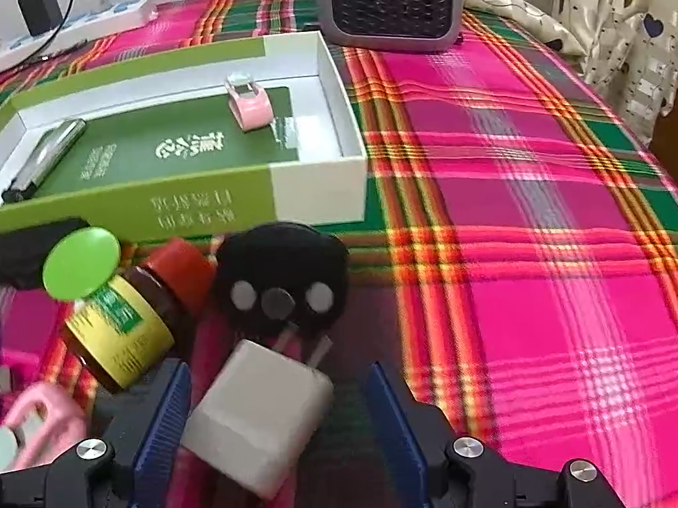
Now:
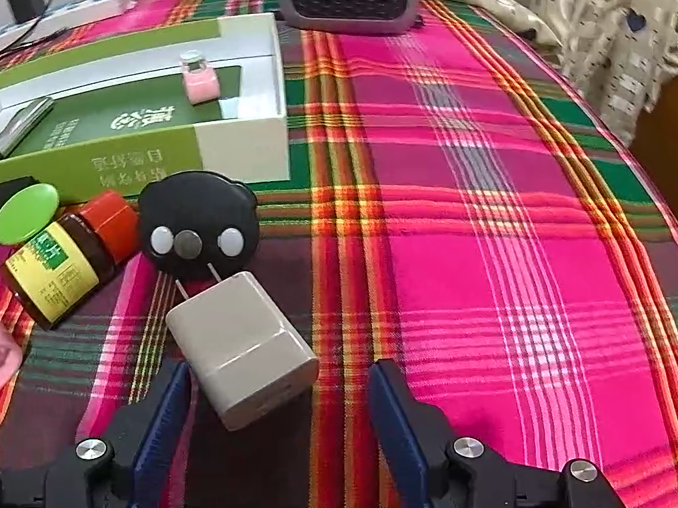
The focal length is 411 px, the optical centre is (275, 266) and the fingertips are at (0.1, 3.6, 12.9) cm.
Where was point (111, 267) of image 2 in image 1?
[184, 323]
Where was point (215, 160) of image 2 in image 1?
[288, 202]
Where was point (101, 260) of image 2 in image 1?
[174, 317]
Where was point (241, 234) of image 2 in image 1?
[330, 289]
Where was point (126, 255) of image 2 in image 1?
[199, 309]
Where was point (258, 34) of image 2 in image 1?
[303, 53]
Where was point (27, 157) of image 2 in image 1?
[73, 196]
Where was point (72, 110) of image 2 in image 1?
[107, 133]
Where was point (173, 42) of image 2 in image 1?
[213, 61]
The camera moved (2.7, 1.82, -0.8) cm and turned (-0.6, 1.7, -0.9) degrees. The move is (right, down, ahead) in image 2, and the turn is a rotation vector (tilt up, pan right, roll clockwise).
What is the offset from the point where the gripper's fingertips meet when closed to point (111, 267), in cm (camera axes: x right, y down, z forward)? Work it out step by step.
Same point in image 1: (184, 323)
Lens distortion: too large to triangulate
Estimated depth: about 14.8 cm
Right of the camera: about -6.2 cm
Down from the camera: about 0.1 cm
Offset = (right, down, depth) - fingertips = (-6.2, 0.1, 14.8) - (0.1, 3.6, 12.9) = (-6.3, -3.5, 1.9) cm
Would the fingertips close on that exact spot? no
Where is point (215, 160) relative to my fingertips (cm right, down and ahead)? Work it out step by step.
Same point in image 1: (288, 202)
Lens distortion: small
With the camera's turn undone = (288, 202) rotated by (0.6, -1.7, 0.9) degrees = (277, 198)
Parallax in x = 277 - 215 = 62 px
Pixels from centre = 277 - 275 = 2 px
Depth = (focal length * move right - pixels from centre * move ahead) / parallax = (411 * 2.7 - 2 * (-0.8)) / 62 = (1109.7 - (-1.6)) / 62 = 1111.3 / 62 = 17.9 cm
Right of the camera = (x - centre x) * depth / focal length = (215 - 275) * 17.9 / 411 = -2.6 cm
Down from the camera = (y - centre y) * depth / focal length = (160 - 266) * 17.9 / 411 = -4.6 cm
Offset = (right, down, depth) - fingertips = (-2.6, -4.6, 17.9) - (0.1, 3.6, 12.9) = (-2.7, -8.2, 5.0) cm
Would the fingertips close on that exact spot? no
